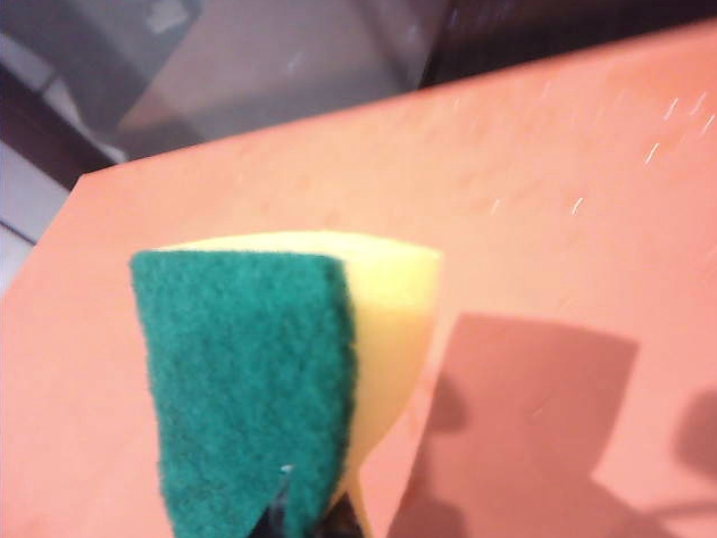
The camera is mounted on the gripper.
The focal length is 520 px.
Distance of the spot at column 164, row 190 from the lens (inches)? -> Somewhere near 18.7 inches.
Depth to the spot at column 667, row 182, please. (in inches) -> 8.9 inches, roughly.
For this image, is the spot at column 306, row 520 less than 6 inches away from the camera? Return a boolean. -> True
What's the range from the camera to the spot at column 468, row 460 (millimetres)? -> It's roughly 199 millimetres from the lens.
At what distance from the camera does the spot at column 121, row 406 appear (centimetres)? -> Approximately 32.6 centimetres.
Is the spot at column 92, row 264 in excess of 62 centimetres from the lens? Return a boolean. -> False
